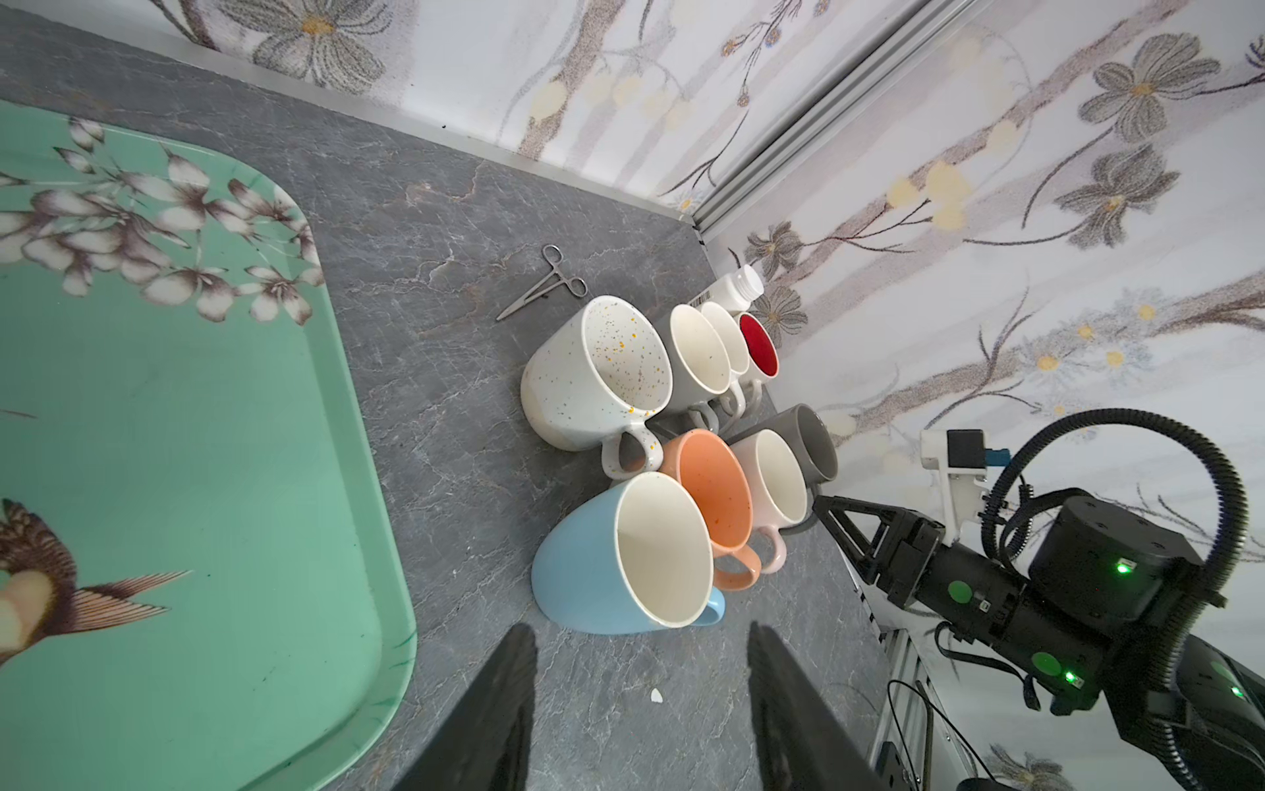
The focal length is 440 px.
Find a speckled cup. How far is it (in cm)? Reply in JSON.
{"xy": [608, 407], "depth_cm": 29.6}
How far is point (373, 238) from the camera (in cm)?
31.6
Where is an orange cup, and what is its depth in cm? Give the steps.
Position in the image: (700, 459)
Opposite edges: (683, 433), (754, 583)
Apparent size = √((754 - 683)² + (583 - 433)²) = 166 px
Actual size ≈ 12.6 cm
Distance from the camera = focal length · actual size / apparent size = 440 · 12.6 / 166 = 33.4 cm
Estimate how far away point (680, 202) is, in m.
0.760
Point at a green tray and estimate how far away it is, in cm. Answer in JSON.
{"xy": [186, 457], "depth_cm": 20.1}
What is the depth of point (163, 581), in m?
0.183
